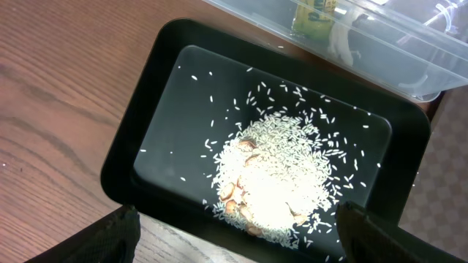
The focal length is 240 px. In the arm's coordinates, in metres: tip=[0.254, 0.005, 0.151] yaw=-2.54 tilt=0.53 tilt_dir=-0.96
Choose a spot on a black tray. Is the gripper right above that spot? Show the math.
Black tray: pixel (170, 131)
Going straight down, the gripper lands at: (235, 174)
Gap right in the image ≈ -0.072 m
Gap up in the image ≈ 0.047 m
Image right, in the arm's axes = (cos(yaw), sin(yaw)) = (cos(-2.54), sin(-2.54)) = (-0.824, -0.566)
Image up, in the arm's axes = (-sin(yaw), cos(yaw)) = (0.566, -0.824)
Move = gap right × image right + gap up × image up = -0.072 × (-0.824, -0.566) + 0.047 × (0.566, -0.824) = (0.086, 0.002) m
New position = tip + move = (0.254, 0.005) + (0.086, 0.002) = (0.340, 0.007) m
Distance to move = √(0.086² + 0.002²) = 0.086 m
Lined up (within 0.02 m)? 0.086 ≥ 0.02, so no
